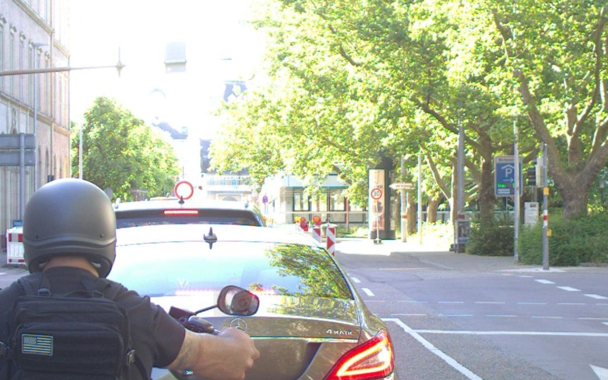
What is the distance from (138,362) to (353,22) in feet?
233

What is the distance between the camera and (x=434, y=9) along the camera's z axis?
60686 millimetres

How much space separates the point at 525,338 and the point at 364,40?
53.7 meters

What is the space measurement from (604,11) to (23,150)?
73.4 feet

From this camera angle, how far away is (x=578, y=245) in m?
55.4

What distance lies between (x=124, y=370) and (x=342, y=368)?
4500mm

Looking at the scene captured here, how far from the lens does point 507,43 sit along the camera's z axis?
55740 mm

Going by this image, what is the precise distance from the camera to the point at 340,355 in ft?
30.4

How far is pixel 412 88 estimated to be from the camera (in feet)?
236

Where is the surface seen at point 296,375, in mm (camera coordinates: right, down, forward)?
(-37, 881, 9181)

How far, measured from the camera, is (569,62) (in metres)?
58.2

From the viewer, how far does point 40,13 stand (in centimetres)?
7948

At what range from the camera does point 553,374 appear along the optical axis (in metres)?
18.6

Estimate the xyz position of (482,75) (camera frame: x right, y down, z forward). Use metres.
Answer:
(5.46, -3.48, 59.39)

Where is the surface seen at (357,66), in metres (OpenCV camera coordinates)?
(2.14, -4.90, 77.24)

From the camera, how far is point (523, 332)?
2487 centimetres

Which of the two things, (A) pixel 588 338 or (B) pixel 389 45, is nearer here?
(A) pixel 588 338

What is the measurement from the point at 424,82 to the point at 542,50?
570 inches

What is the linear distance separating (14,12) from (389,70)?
14037 millimetres
